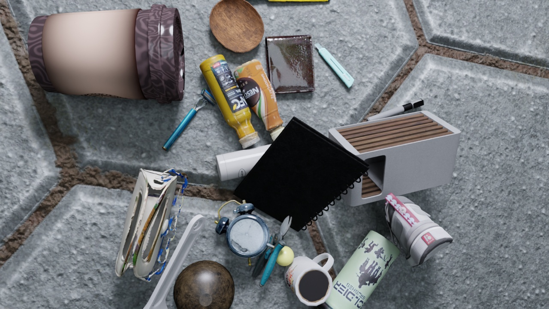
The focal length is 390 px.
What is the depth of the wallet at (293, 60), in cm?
82.5
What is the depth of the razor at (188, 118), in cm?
78.1
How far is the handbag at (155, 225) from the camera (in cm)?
67.8
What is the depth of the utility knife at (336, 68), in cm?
85.2
